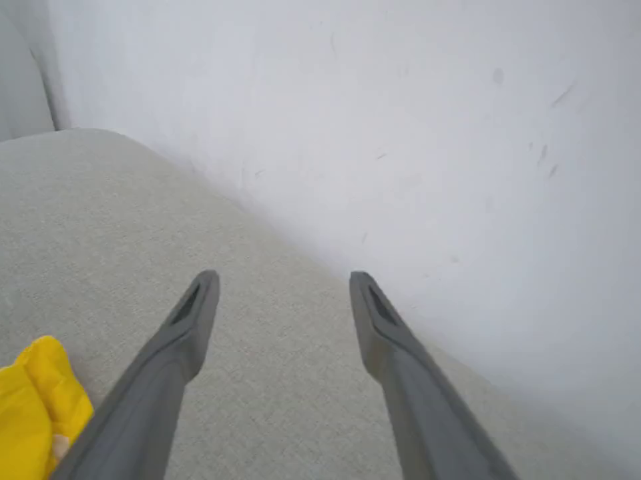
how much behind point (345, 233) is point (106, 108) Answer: 24.1 cm farther.
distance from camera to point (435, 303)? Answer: Roughly 49.5 cm from the viewpoint.
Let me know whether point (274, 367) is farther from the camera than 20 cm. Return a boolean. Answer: True
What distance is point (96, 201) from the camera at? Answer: 39.7 cm from the camera.
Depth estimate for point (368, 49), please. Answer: Looks like 39.0 cm.
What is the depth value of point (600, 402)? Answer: Approximately 42.9 cm.
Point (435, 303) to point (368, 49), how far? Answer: ~35.0 cm
